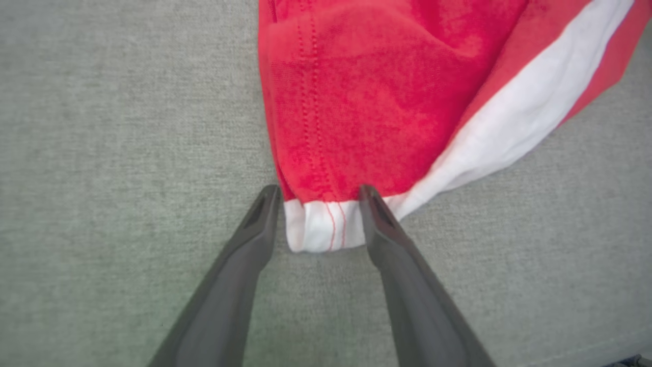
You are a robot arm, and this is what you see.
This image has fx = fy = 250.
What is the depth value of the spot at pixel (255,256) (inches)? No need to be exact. 3 inches
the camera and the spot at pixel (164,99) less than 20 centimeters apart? yes
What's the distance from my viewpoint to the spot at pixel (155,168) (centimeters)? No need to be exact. 10 centimeters
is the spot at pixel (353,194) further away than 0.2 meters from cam no
